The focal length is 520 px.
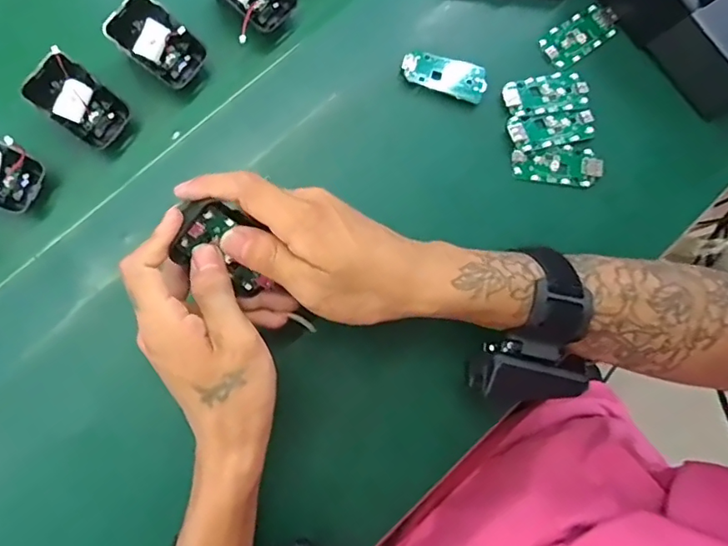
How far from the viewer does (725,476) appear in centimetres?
41.3

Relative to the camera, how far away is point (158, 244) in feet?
0.889

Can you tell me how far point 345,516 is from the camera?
1.147 ft

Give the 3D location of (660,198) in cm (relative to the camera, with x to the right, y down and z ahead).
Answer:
(21.4, -5.8, 41.5)

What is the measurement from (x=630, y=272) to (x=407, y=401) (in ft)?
0.531

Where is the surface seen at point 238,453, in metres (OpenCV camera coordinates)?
(-0.069, 0.095, 0.281)

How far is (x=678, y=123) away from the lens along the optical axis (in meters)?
0.434

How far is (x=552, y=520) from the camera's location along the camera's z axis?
0.425 meters

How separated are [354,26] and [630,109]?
0.224 meters

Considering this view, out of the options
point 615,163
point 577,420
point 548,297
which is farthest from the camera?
point 577,420

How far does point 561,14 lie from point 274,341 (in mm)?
337

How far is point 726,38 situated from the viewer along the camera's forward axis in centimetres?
37.9

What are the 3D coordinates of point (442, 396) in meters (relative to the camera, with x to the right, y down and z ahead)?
(0.049, 0.081, 0.372)

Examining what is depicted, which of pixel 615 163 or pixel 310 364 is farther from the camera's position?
pixel 615 163

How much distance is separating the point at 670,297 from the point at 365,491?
0.728 ft

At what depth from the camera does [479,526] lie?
1.416ft

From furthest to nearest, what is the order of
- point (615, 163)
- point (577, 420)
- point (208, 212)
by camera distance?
point (577, 420), point (615, 163), point (208, 212)

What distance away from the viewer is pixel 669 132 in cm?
43.2

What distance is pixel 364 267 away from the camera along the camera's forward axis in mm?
291

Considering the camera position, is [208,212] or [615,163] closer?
[208,212]

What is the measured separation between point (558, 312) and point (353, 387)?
0.460ft

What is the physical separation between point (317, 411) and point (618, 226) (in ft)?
0.826

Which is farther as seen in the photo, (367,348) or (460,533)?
(460,533)
